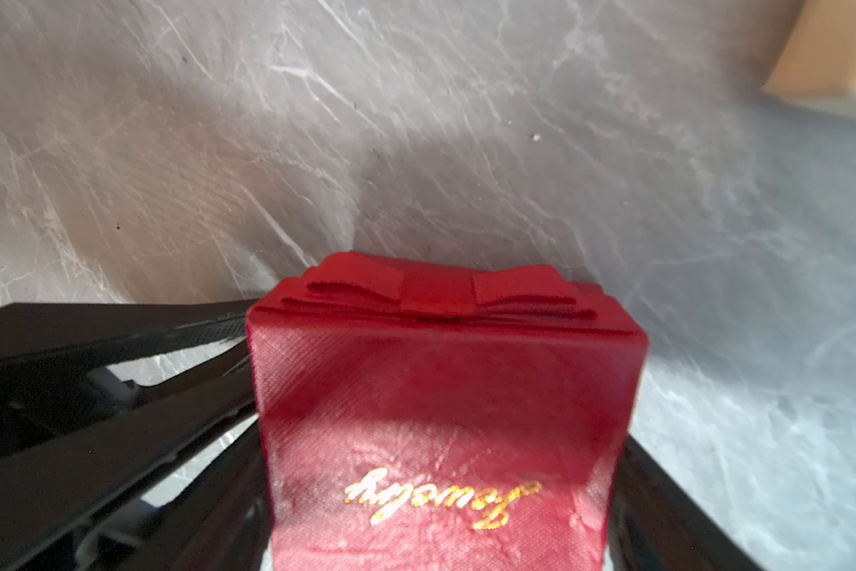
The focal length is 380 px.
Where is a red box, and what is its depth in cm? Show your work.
Pixel: (447, 385)
Edge pixels: (260, 415), (630, 415)
Apparent size = 630 − 260 = 370 px
Physical size ≈ 8.1 cm
Depth = focal length × physical size ÷ apparent size = 380 × 8.1 ÷ 370 = 8.3 cm
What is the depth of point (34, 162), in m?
0.17
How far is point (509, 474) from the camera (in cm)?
8.5
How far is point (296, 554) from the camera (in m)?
0.09
